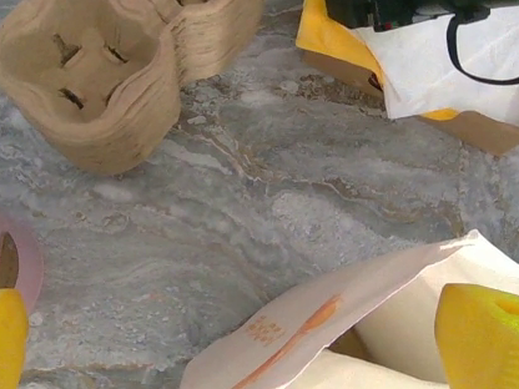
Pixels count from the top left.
Sweeping your eyes left to right across the picture, which one do you see second, the brown cardboard cup carrier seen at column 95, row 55 or the pink cup?
Options: the pink cup | the brown cardboard cup carrier
the brown cardboard cup carrier
If you trim the photo inward from its left edge, which gets cut off first, the pink cup or the brown cardboard cup carrier?
Options: the pink cup | the brown cardboard cup carrier
the pink cup
After spinning the image half a turn, is the box seen at column 494, row 136 on the right-hand side?
Options: yes | no
no
